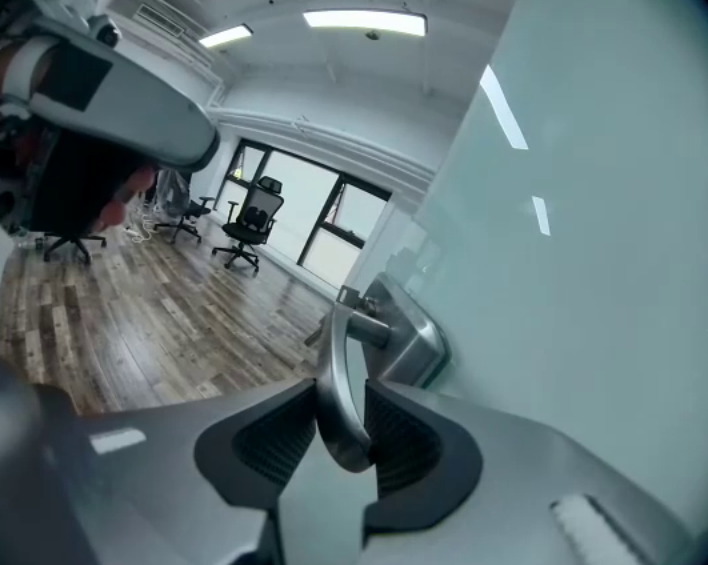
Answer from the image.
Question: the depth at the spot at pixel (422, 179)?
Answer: 2.12 meters.

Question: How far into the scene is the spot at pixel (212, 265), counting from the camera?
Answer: 2.02 meters.

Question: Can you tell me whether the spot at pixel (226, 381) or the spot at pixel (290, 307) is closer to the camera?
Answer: The spot at pixel (226, 381).

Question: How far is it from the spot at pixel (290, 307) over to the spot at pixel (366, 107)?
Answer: 2.84 meters.

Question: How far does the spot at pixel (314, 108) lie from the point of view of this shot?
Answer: 2.41 meters.

